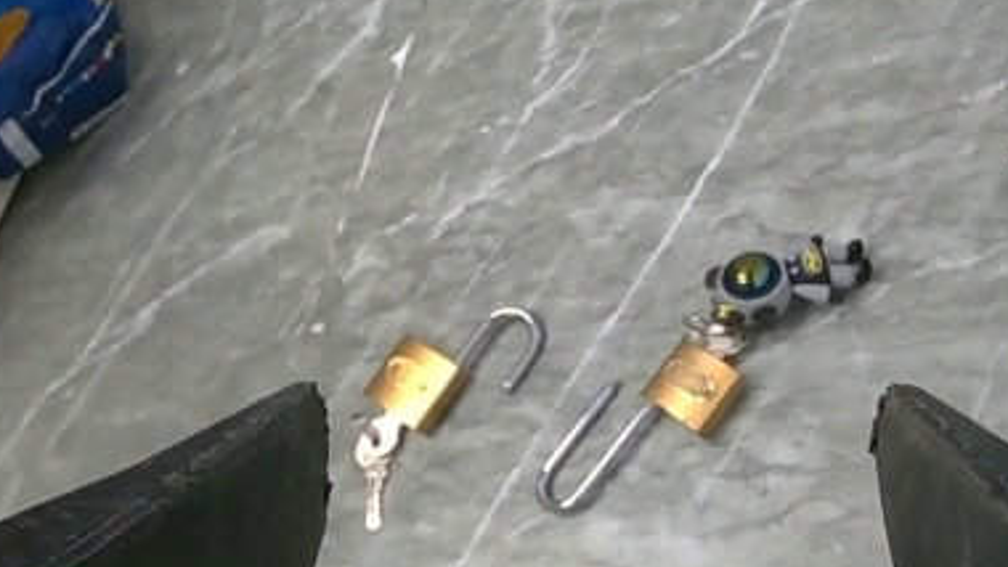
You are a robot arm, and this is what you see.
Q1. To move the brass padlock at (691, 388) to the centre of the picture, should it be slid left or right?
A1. left

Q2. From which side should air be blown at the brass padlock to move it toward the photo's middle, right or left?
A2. right

